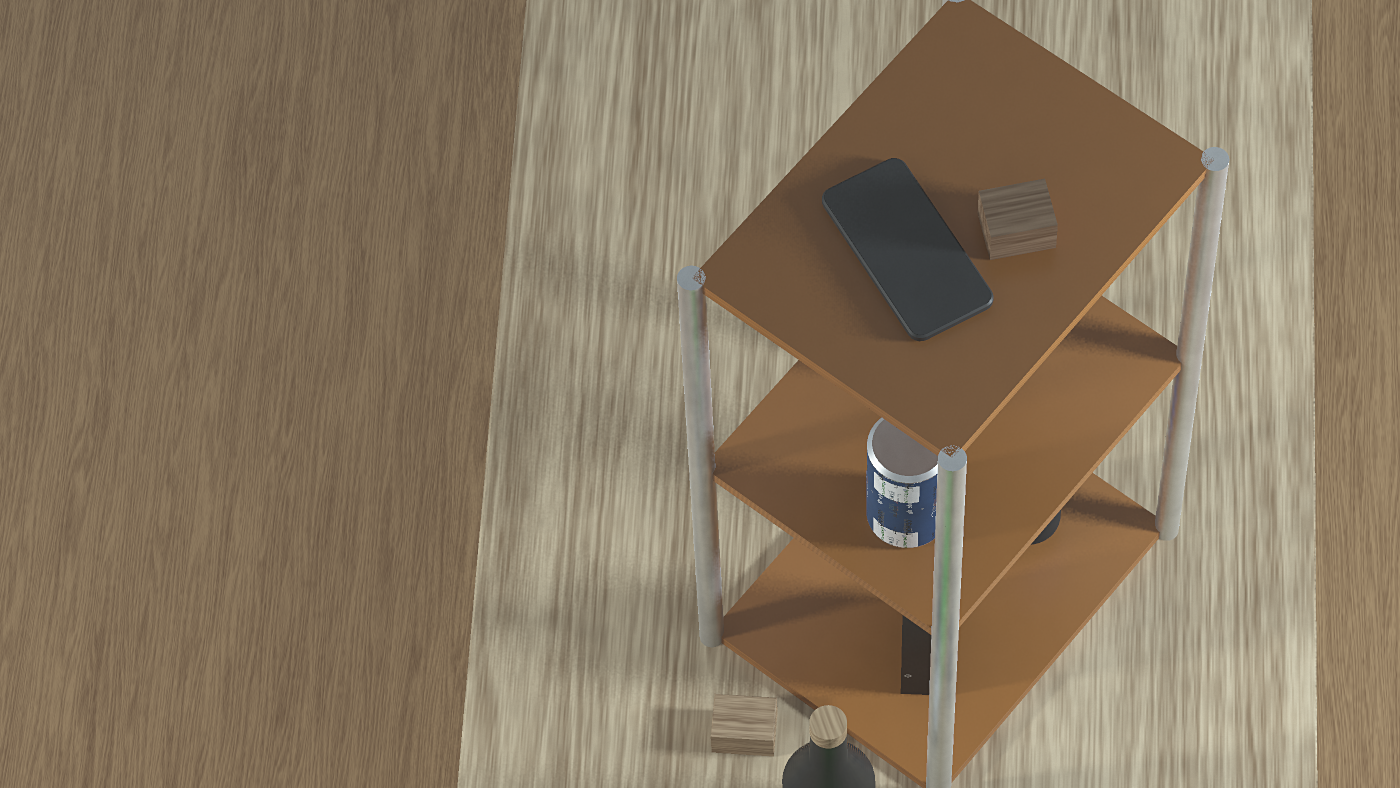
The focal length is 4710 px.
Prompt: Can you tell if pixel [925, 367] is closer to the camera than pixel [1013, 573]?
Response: yes

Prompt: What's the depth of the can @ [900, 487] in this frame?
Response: 3.70 m

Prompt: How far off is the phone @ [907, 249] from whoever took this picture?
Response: 3.56 m

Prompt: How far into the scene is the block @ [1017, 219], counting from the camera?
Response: 3.54 m

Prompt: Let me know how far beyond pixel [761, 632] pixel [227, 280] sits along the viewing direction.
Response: 1.10 m

